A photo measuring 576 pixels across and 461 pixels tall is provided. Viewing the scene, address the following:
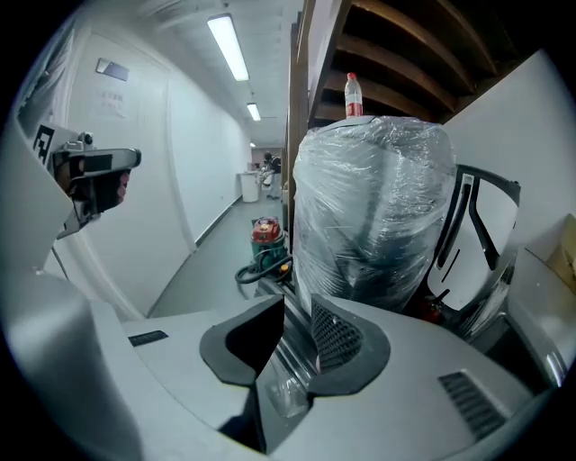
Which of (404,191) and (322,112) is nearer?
(404,191)

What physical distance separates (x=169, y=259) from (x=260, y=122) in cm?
443.4

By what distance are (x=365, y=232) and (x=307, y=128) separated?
1.048 m

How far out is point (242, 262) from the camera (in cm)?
134.4

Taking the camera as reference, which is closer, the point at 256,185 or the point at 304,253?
the point at 304,253

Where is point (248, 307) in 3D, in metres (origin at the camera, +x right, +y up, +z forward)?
(-0.029, -0.051, 0.080)

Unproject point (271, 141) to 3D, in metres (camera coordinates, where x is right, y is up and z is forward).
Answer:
(-0.742, 2.912, 4.017)

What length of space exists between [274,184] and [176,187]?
113.57 inches

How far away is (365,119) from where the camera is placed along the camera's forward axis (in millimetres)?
267

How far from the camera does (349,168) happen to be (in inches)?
12.61

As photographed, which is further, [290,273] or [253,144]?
[253,144]

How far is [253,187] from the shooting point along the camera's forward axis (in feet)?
10.740

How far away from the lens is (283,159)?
108.47 inches

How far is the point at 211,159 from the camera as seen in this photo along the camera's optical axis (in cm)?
185.4

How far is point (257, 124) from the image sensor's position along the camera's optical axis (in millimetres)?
3585

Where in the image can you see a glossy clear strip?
(286,387)

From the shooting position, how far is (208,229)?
5.948 ft

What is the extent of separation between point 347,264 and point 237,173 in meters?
3.543
